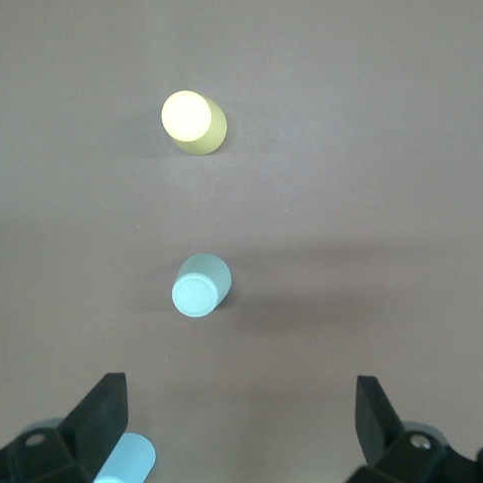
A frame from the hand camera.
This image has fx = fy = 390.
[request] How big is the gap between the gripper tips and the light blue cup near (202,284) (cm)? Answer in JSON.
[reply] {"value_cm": 31.6}
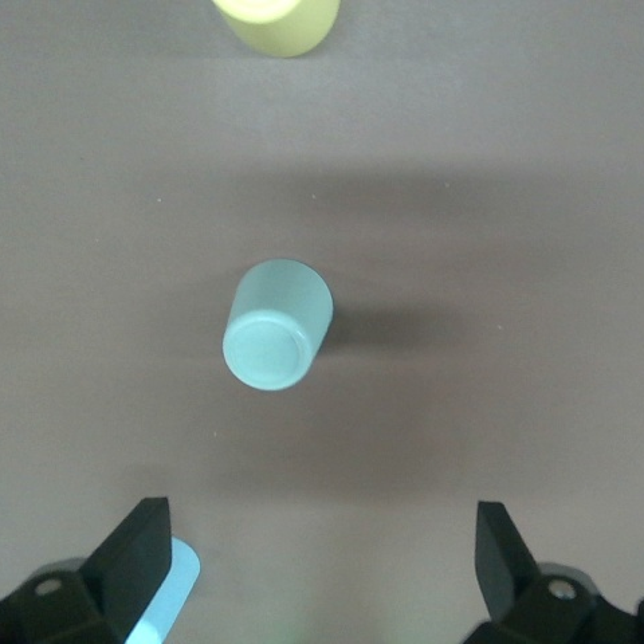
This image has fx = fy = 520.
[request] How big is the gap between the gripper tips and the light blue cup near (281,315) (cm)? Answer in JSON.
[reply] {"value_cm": 17.3}
